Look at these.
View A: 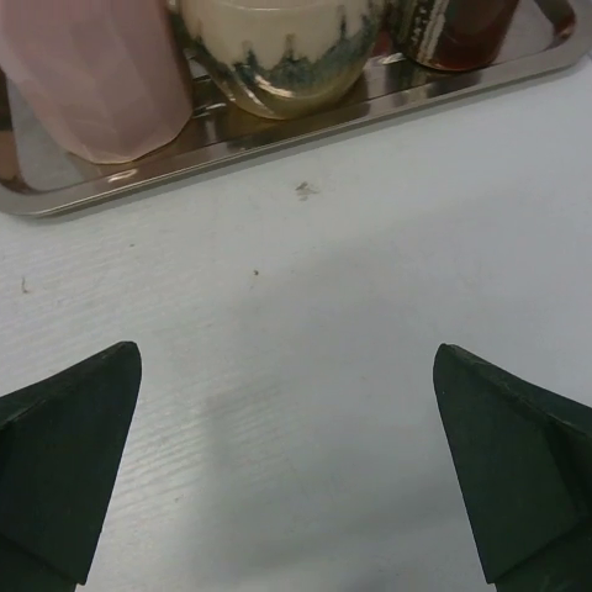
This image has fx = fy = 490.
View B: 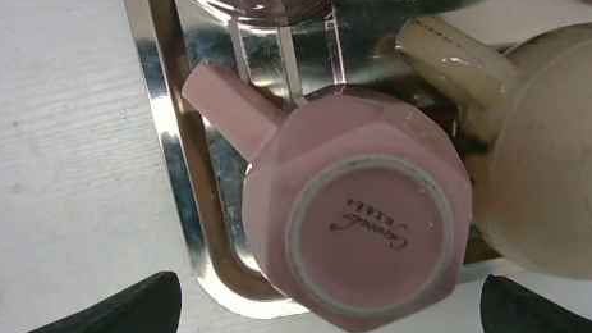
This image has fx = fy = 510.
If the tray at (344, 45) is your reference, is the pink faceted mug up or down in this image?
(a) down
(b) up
a

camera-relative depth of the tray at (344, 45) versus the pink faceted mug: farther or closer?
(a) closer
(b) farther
b

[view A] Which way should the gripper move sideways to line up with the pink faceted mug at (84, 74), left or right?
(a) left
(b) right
a

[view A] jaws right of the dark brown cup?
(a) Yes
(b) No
b

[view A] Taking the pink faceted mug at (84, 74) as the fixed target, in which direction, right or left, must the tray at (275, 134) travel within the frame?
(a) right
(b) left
b

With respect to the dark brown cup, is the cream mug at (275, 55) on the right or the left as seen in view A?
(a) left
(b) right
a

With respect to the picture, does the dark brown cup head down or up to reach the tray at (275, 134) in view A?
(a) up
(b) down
b

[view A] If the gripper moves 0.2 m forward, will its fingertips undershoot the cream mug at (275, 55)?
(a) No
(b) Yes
a

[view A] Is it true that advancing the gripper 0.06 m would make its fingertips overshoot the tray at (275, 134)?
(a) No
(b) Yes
a

